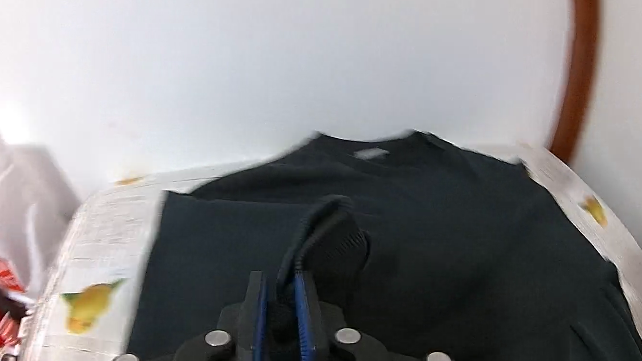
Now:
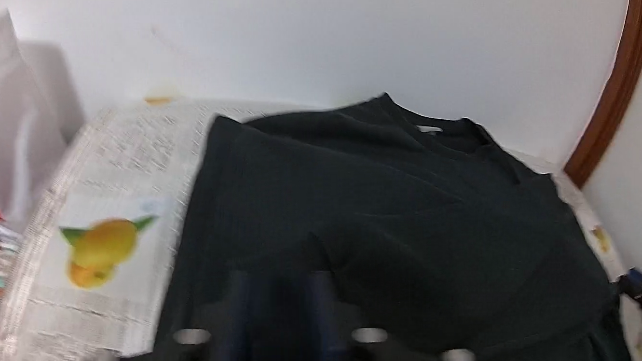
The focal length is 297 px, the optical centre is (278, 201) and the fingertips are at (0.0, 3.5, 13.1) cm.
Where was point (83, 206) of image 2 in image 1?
[77, 276]
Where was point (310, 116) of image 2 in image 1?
[247, 173]
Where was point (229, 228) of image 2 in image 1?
[170, 283]
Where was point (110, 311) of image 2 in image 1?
[95, 348]
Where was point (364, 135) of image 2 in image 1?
[298, 179]
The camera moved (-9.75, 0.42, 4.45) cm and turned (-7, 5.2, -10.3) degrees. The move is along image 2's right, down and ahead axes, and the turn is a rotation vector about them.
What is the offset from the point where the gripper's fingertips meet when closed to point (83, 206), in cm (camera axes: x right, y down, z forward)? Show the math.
In image 1: (77, 276)
Lens distortion: too large to triangulate
Estimated depth ≈ 21.6 cm
Right of the camera ≈ -16.8 cm
Down from the camera ≈ 0.4 cm
From the fingertips = (right, down, depth) - fingertips = (-16.8, 0.4, 21.6) - (0.0, 3.5, 13.1) = (-16.8, -3.1, 8.5) cm
Would the fingertips close on that exact spot? no
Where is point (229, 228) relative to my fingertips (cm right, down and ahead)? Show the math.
In image 1: (170, 283)
Lens distortion: too large to triangulate
Estimated depth ≈ 20.6 cm
Right of the camera = (x - centre x) * depth / focal length = (229 - 278) * 20.6 / 297 = -3.4 cm
Down from the camera = (y - centre y) * depth / focal length = (228 - 201) * 20.6 / 297 = 1.9 cm
From the fingertips = (right, down, depth) - fingertips = (-3.4, 1.9, 20.6) - (0.0, 3.5, 13.1) = (-3.4, -1.6, 7.5) cm
Would the fingertips close on that exact spot? no
